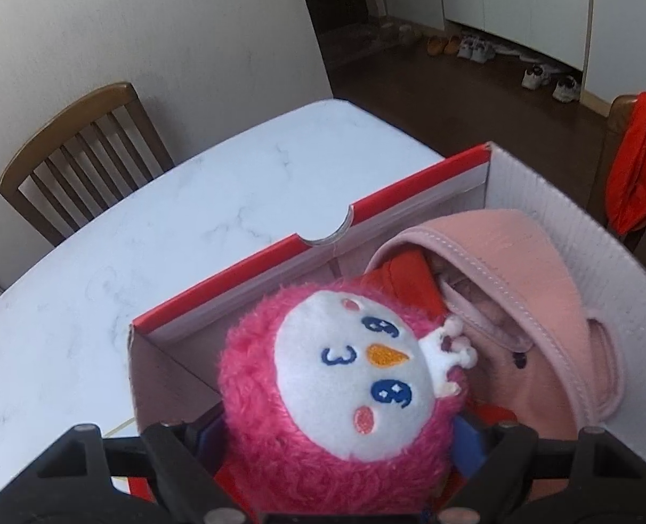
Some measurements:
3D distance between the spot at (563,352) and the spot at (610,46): 177.2 centimetres
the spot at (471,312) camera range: 16.8 centimetres
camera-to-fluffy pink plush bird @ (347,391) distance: 10.6 centimetres
